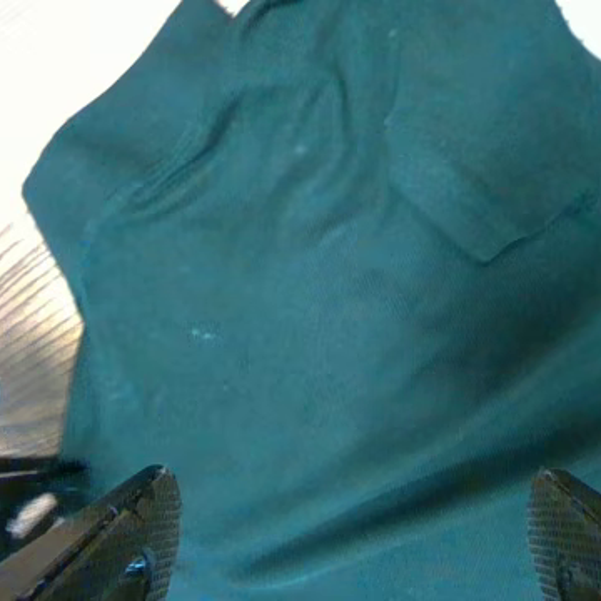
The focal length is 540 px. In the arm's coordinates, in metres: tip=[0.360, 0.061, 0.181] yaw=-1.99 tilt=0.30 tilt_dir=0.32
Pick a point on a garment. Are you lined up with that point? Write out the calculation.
Garment: pixel (441, 282)
Spot straight below the gripper: (432, 292)
Error right in the image ≈ 0.004 m
Error up in the image ≈ 0.005 m
Image right, in the arm's axes = (cos(yaw), sin(yaw)) = (cos(-1.99), sin(-1.99)) = (-0.407, -0.913)
Image up, in the arm's axes = (-sin(yaw), cos(yaw)) = (0.913, -0.407)
Move = error right × image right + error up × image up = 0.004 × (-0.407, -0.913) + 0.005 × (0.913, -0.407) = (0.003, -0.006) m
Target = tip + move = (0.360, 0.061) + (0.003, -0.006) = (0.363, 0.055) m
Length of the move = √(0.003² + (-0.006)²) = 0.007 m
Lined up (within 0.02 m)? 0.007 < 0.02, so yes
